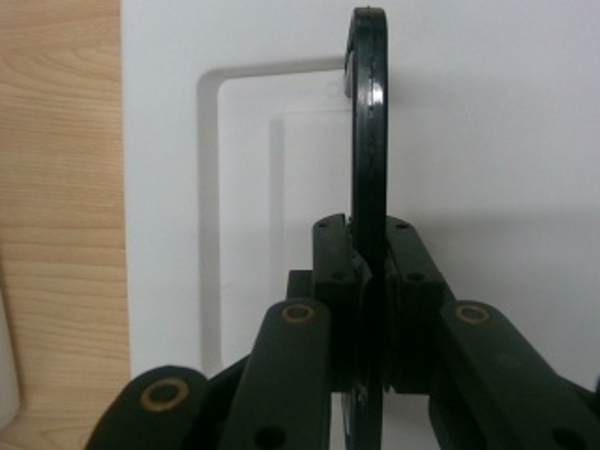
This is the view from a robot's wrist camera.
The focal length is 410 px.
I'd like the distance from the camera to the white lid located at (537, 188).
About 0.144 m from the camera.
What's the depth of pixel (291, 150) in this frame?
Its depth is about 0.178 m.
Quick one: depth of pixel (255, 45)?
Approximately 0.175 m.
Find the depth of pixel (411, 315).
Pixel (411, 315) sits about 0.075 m away.
What is the true 3D distance from the white lid located at (537, 188) to pixel (475, 235)?
My estimate is 0.028 m.
Is it pixel (276, 132) or pixel (475, 235) that's farther from the camera?
Pixel (276, 132) is further away.
